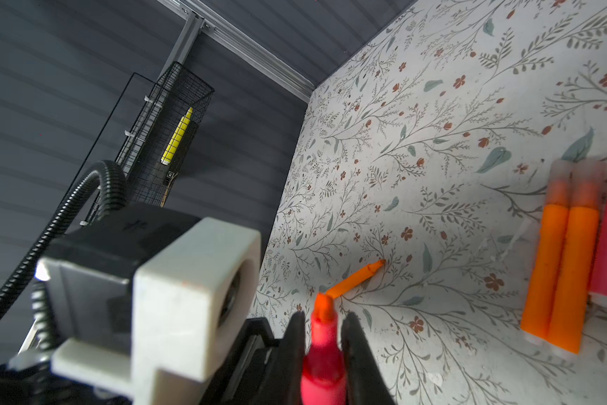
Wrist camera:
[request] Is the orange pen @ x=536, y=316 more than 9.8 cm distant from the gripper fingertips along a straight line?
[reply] yes
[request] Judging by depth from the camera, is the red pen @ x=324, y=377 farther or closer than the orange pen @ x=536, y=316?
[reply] closer
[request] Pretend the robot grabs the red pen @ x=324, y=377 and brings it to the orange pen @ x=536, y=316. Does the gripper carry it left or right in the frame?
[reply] right
